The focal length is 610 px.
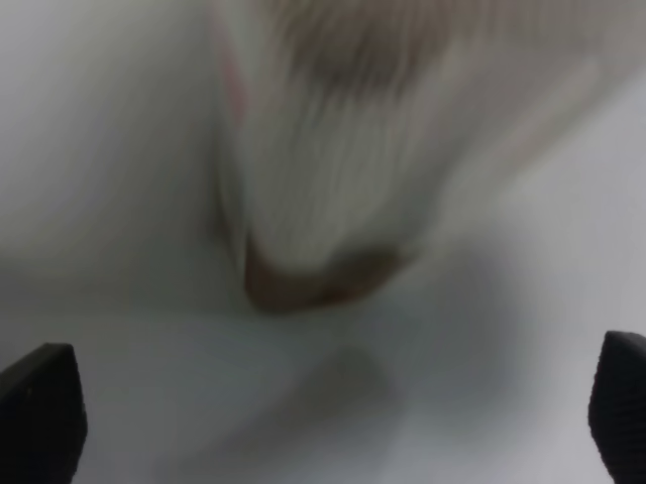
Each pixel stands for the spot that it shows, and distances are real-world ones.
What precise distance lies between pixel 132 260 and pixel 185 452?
0.046 meters

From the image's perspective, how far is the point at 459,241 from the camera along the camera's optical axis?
0.159m

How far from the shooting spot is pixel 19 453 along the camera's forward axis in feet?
0.312

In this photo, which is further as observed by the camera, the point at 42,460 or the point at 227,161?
the point at 227,161

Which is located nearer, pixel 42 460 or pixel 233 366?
pixel 42 460

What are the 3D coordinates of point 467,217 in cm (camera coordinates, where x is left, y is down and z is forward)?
(-3.9, -0.8, 16.2)

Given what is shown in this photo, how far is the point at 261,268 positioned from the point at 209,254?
1.4 centimetres

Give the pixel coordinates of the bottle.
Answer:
[323, 182]

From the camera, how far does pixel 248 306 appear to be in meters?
0.147

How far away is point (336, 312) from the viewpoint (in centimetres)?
15.0

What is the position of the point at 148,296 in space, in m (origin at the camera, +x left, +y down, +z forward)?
(0.041, 0.012, 0.144)

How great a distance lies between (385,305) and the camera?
15.2 cm

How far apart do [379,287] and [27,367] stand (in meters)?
0.081

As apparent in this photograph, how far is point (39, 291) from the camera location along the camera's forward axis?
5.53 inches

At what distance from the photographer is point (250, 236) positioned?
0.482ft

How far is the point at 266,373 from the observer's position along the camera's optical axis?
0.142 metres

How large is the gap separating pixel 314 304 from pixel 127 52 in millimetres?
84

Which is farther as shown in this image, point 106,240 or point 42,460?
point 106,240
